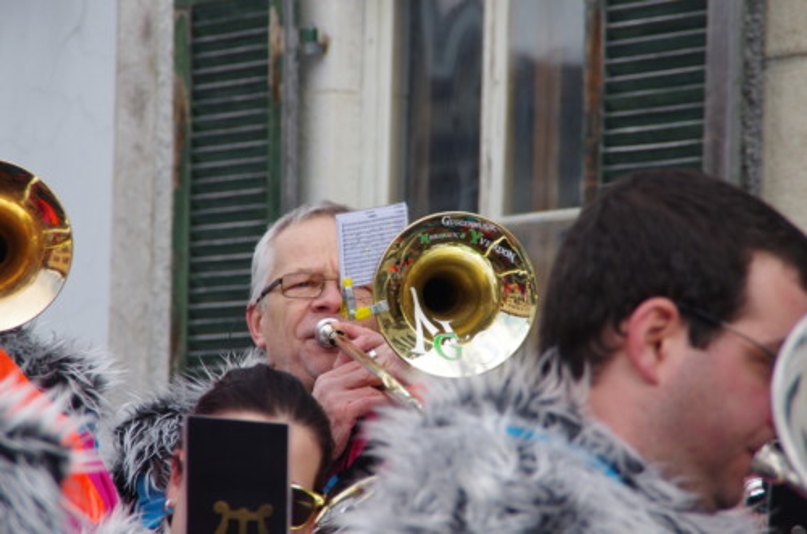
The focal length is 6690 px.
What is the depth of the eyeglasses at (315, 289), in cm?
893.1
